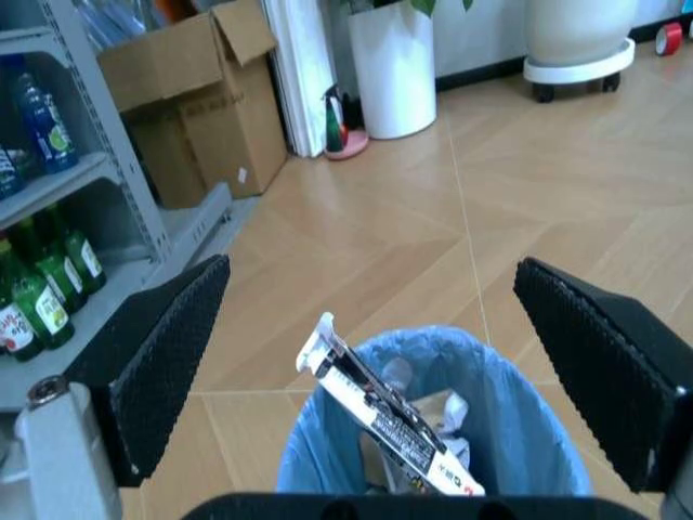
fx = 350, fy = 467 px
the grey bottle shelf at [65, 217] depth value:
94.8 cm
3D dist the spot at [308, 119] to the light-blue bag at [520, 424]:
145.2 cm
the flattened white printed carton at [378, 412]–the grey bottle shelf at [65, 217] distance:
102.6 cm
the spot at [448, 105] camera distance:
175.1 cm
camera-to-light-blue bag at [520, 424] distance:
30.8 cm
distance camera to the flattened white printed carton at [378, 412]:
33.4 cm
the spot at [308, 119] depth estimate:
159.3 cm
